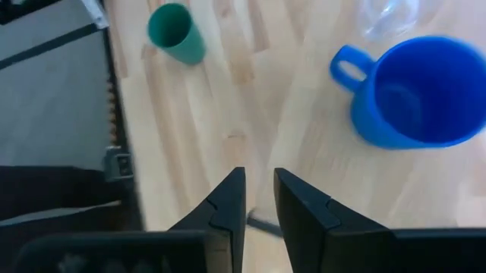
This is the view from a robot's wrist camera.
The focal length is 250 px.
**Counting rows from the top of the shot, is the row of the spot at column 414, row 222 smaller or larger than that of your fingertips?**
larger

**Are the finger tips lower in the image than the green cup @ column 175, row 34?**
yes

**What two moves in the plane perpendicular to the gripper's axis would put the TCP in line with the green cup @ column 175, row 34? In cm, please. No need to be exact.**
13 cm left, then 7 cm up

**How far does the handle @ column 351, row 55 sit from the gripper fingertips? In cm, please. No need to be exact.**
15 cm

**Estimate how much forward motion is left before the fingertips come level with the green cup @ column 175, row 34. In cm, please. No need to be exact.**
38 cm

